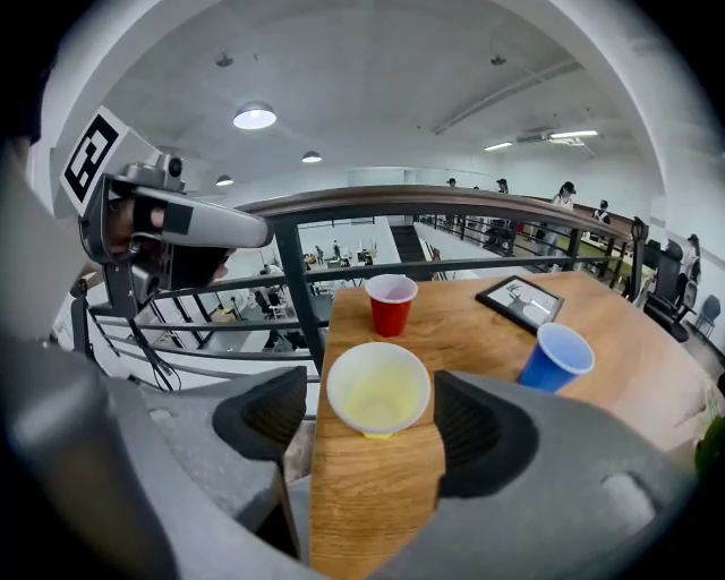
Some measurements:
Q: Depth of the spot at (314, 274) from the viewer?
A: Around 51.6 centimeters.
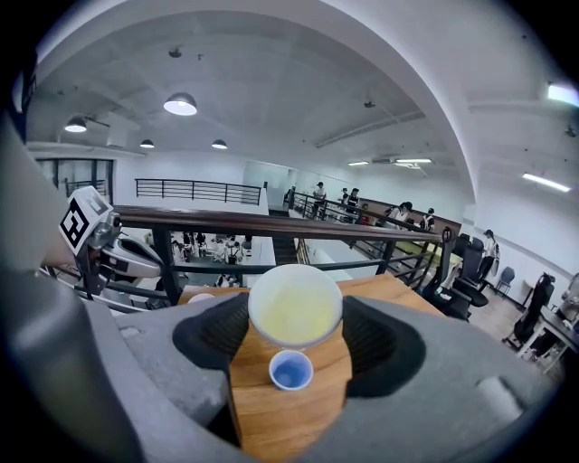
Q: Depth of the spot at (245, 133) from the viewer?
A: Around 434.3 centimeters.
